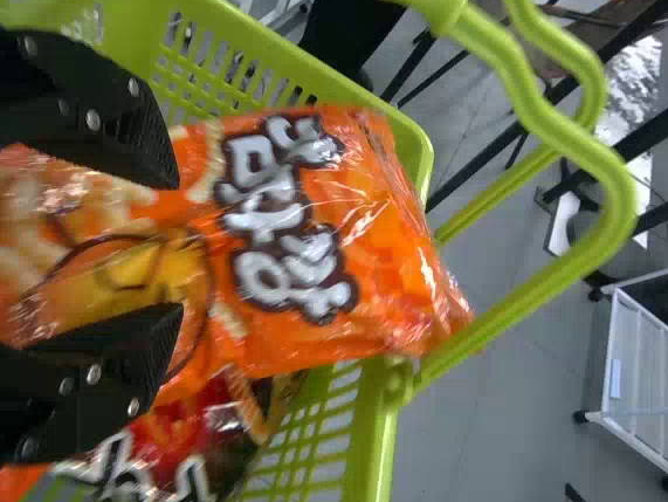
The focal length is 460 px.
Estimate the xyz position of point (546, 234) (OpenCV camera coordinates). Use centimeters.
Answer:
(83.2, -6.4, 178.1)

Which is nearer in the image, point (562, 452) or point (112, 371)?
point (112, 371)

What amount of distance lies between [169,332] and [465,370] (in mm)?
1329

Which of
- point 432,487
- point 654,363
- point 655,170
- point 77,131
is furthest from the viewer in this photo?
point 655,170

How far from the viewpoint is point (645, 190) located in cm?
223.4

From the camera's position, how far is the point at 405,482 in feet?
3.825

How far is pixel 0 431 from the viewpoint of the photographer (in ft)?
0.360

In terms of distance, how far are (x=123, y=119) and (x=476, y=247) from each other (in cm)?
155.6

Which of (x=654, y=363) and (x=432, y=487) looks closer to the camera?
(x=432, y=487)

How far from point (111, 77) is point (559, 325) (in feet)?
5.665

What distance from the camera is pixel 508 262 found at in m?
1.628

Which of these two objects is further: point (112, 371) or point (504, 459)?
point (504, 459)

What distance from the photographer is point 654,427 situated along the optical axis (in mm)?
1438

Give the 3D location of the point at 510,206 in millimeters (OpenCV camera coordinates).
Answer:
(683, -172, 1765)

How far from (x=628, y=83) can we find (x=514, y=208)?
1.604 m

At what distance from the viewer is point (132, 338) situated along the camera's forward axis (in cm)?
14.3

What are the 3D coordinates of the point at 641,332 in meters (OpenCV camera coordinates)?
(1.102, 0.295, 1.622)

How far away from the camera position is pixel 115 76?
136mm

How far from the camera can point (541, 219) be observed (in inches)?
71.08

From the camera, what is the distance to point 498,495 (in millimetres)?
1246

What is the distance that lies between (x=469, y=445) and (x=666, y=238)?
1.560 metres

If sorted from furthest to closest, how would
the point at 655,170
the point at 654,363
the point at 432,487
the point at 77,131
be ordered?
the point at 655,170 → the point at 654,363 → the point at 432,487 → the point at 77,131

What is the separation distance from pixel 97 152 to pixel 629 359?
180.8cm
